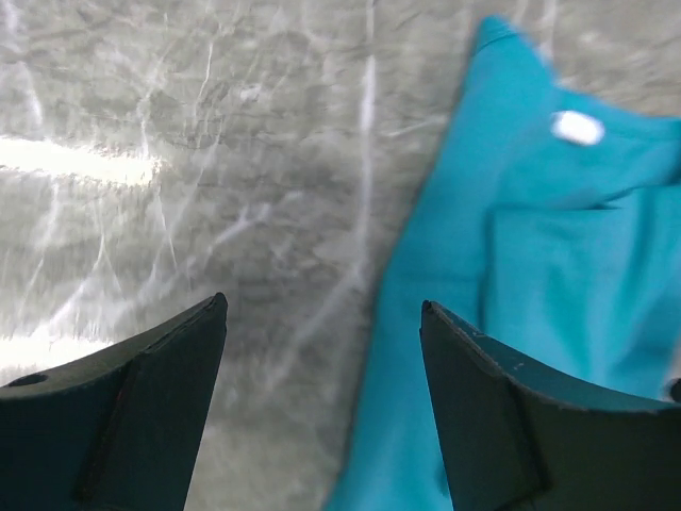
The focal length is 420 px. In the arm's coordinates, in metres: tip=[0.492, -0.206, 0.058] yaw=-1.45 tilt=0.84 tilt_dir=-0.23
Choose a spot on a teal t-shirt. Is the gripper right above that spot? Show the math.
Teal t-shirt: pixel (540, 234)
Spot straight below the gripper: (295, 288)
Offset right in the image ≈ 0.113 m
Offset up in the image ≈ 0.025 m
Image right, in the arm's axes = (cos(yaw), sin(yaw)) = (cos(-1.45), sin(-1.45)) = (0.121, -0.993)
Image up, in the arm's axes = (-sin(yaw), cos(yaw)) = (0.993, 0.121)
Move = offset right × image right + offset up × image up = 0.113 × (0.121, -0.993) + 0.025 × (0.993, 0.121) = (0.038, -0.109) m
Target = tip + move = (0.492, -0.206) + (0.038, -0.109) = (0.530, -0.315) m
Distance to move = √(0.038² + (-0.109)²) = 0.115 m
Lined up (within 0.02 m)? 0.115 ≥ 0.02, so no
